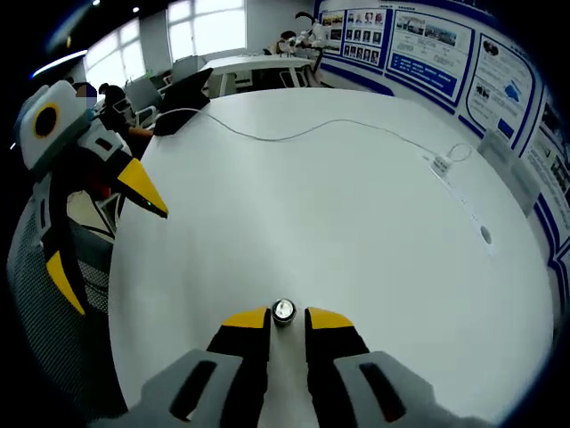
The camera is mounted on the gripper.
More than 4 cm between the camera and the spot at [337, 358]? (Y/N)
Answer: Y.
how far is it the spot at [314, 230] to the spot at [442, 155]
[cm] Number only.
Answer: 31.7
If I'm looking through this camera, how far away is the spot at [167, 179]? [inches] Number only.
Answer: 9.8
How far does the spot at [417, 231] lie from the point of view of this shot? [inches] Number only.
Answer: 8.1
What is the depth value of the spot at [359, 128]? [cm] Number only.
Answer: 36.1
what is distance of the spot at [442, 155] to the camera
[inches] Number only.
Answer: 10.4
